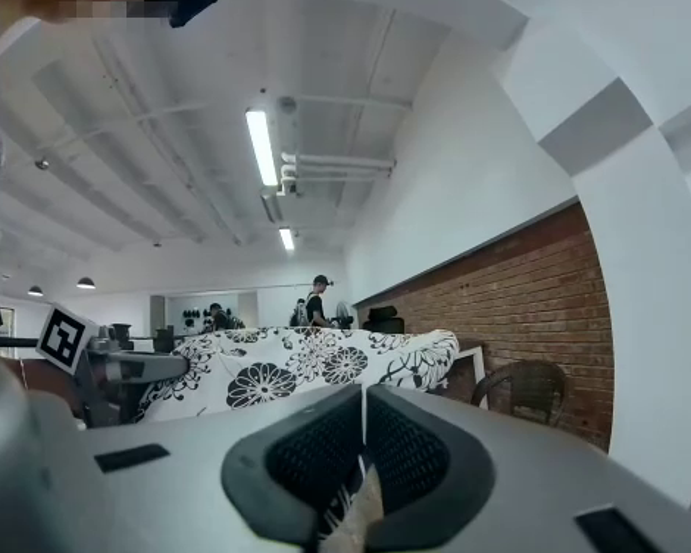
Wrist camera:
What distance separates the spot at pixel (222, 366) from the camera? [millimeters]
249 millimeters
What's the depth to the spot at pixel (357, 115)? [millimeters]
2163 millimeters
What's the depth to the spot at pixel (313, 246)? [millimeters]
6099 millimeters
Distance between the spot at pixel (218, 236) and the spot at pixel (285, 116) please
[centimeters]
434.5 centimeters
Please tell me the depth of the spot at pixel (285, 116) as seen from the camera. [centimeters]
222.4 centimeters
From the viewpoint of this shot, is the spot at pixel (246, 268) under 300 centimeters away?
no
